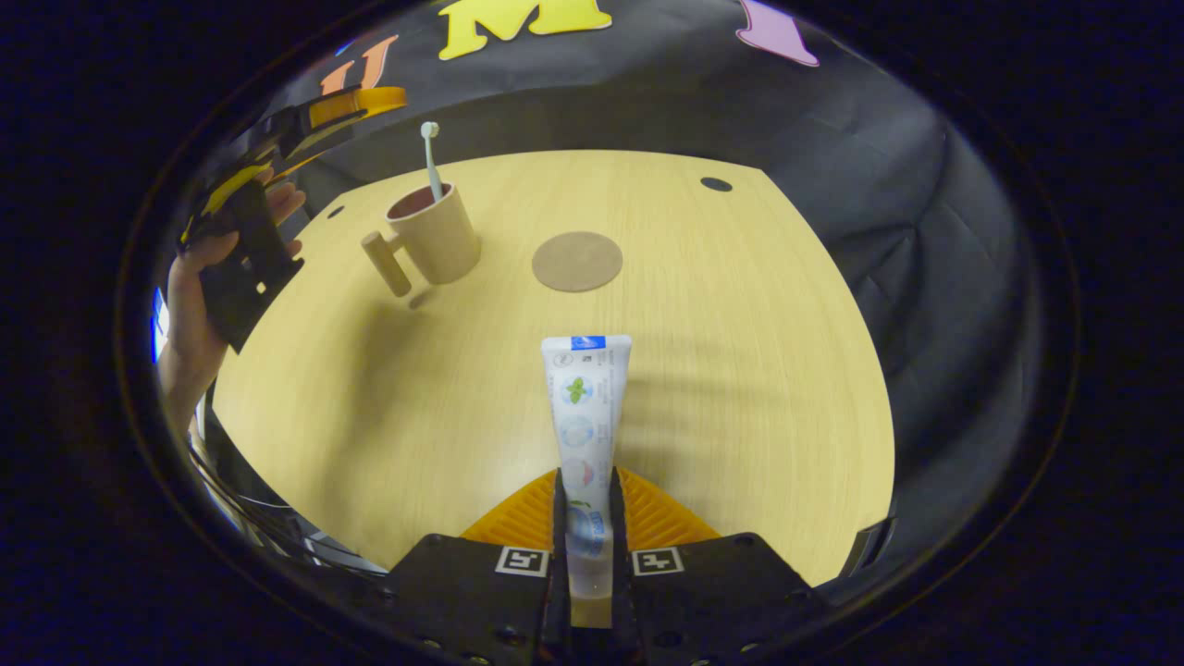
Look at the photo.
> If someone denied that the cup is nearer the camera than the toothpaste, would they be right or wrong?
right
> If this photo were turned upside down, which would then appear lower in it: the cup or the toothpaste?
the cup
